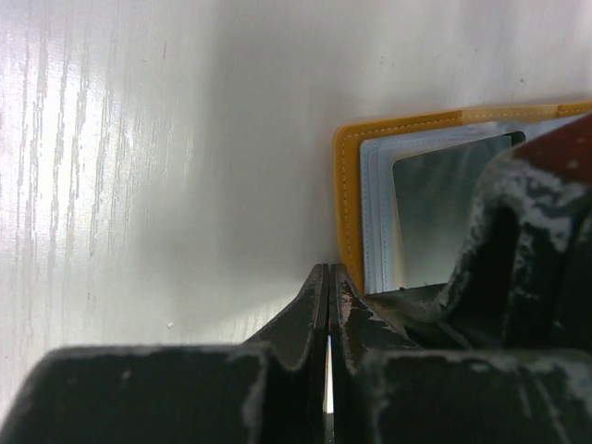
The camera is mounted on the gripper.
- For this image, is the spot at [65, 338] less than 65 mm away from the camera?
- Nope.
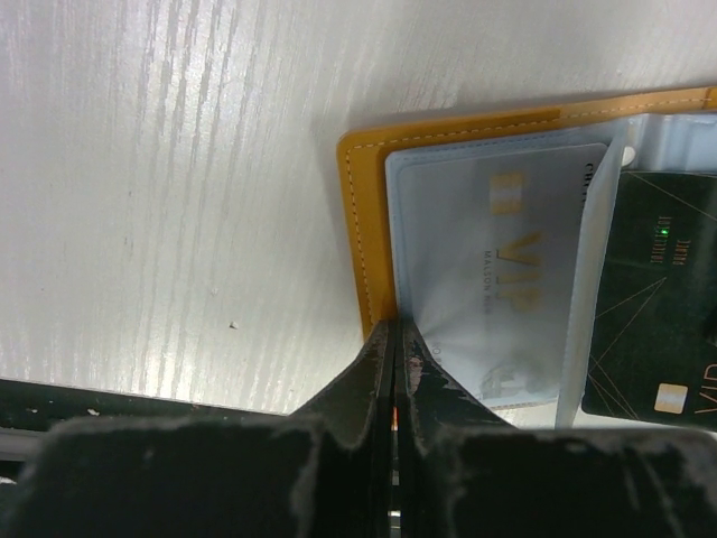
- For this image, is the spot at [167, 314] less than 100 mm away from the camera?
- Nope.
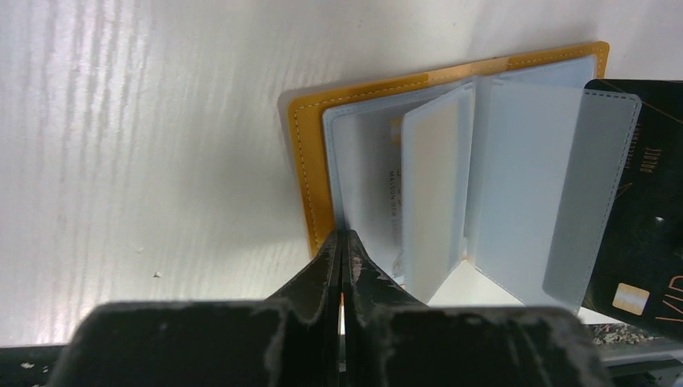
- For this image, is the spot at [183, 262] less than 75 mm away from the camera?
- Nope.
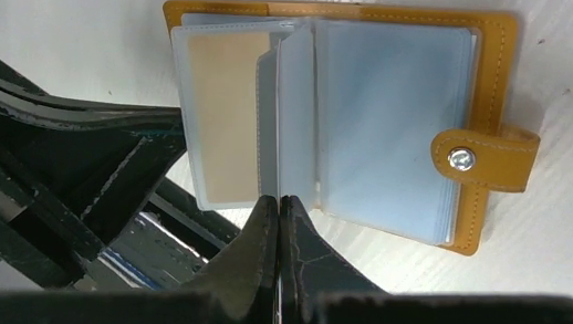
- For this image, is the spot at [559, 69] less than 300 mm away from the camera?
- Yep.
